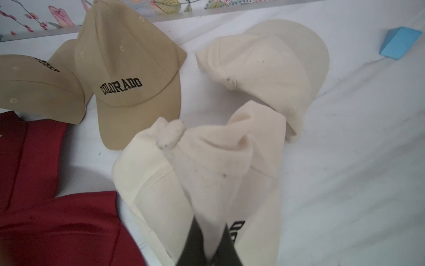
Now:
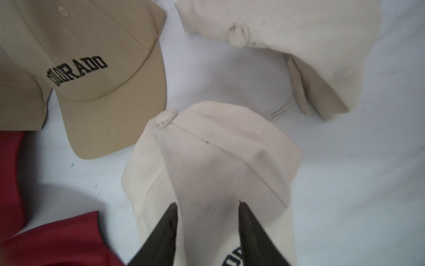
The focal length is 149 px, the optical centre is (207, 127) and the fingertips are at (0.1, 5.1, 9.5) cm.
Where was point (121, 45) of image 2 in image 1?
[153, 72]
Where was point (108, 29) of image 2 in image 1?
[147, 62]
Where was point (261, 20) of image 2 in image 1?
[243, 78]
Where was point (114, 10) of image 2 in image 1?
[153, 50]
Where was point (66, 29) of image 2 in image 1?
[121, 59]
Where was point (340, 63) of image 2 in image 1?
[285, 106]
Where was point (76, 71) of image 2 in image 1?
[122, 87]
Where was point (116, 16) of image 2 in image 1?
[154, 54]
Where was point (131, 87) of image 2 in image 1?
[155, 101]
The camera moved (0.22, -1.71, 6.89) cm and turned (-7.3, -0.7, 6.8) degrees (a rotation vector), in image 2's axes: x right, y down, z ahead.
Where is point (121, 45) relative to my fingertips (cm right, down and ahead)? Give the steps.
Match in image 1: (153, 72)
Lens distortion: small
With the camera's turn undone = (153, 72) rotated by (7.3, 0.7, -6.8) degrees = (145, 57)
Disparity in x = 145 - 121 = 24 px
Pixels from centre = 145 - 207 = -62 px
Depth = (focal length × move right - pixels from centre × move ahead) / disparity = (149 × 0.22 - (-62) × 6.89) / 24 = (32.78 - (-427.18)) / 24 = 459.96 / 24 = 19.2 cm
Right of the camera ≈ -11.1 cm
Down from the camera ≈ -9.9 cm
From the fingertips = (right, down, depth) - fingertips = (-11.1, -9.9, 19.2) - (0.1, 5.1, 9.5) = (-11.2, -15.0, 9.7) cm
If I closed now, would that point be between the fingertips? no
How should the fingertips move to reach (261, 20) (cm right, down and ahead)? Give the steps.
Match in image 1: (243, 78)
Lens distortion: small
With the camera's turn undone = (243, 78) rotated by (7.3, 0.7, -6.8) degrees = (239, 51)
Disparity in y = 51 - 20 = 31 px
Pixels from centre = 51 - 127 = -76 px
Depth = (focal length × move down - pixels from centre × move ahead) / disparity = (149 × (-1.71) - (-76) × 6.89) / 31 = (-254.79 - (-523.64)) / 31 = 268.85 / 31 = 8.7 cm
Right of the camera ≈ 3.2 cm
Down from the camera ≈ -5.8 cm
From the fingertips = (right, down, depth) - fingertips = (3.2, -5.8, 8.7) - (0.1, 5.1, 9.5) = (3.1, -10.9, -0.8) cm
If I closed now, would that point be between the fingertips? no
